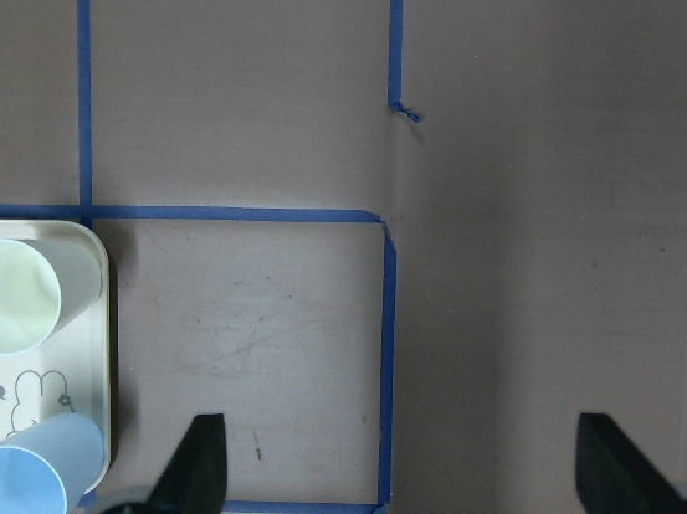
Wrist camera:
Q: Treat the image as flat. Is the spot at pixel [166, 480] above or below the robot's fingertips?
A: below
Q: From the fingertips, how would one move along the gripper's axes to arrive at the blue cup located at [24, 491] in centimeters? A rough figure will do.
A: left: 27 cm, then down: 18 cm, then forward: 25 cm
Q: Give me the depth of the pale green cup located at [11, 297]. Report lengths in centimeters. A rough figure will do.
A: 45 cm
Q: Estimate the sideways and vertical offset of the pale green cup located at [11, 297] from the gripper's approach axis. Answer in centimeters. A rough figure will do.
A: left: 29 cm, then down: 4 cm
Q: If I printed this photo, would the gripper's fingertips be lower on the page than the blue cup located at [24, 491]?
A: no
